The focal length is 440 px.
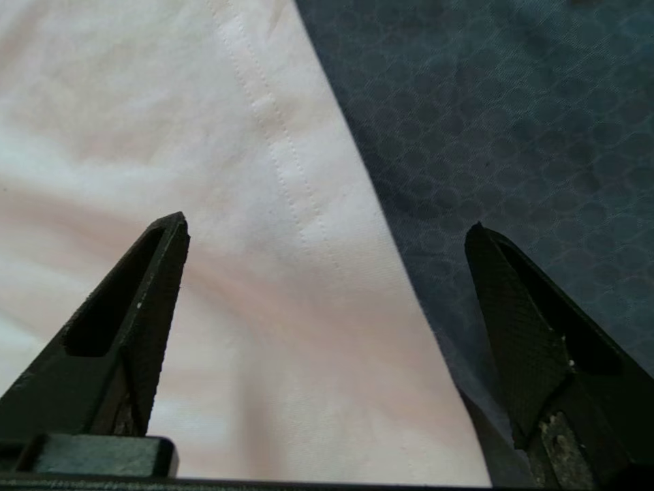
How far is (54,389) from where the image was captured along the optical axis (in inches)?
2.52

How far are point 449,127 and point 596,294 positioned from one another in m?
0.067

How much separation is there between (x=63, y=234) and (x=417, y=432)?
14.5 cm

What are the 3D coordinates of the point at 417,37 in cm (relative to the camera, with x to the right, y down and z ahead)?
(2.7, -6.3, 13.6)

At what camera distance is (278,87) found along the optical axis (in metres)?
0.137

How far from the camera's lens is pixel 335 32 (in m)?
0.138

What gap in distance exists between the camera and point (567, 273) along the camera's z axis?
139mm

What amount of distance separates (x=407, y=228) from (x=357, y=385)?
54 millimetres

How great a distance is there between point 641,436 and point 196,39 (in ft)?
0.475

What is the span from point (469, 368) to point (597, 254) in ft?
0.169

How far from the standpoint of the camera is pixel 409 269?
14.3cm

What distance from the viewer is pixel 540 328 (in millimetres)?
93

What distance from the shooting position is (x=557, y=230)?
0.451ft

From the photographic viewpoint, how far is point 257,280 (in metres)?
0.141

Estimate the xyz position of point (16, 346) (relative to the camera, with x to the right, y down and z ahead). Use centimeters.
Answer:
(-13.5, 4.4, 17.8)

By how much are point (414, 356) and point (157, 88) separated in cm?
11.8

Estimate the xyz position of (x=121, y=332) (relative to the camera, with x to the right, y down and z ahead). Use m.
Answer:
(-0.037, 0.016, 0.077)

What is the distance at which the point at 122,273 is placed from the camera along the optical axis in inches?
3.56
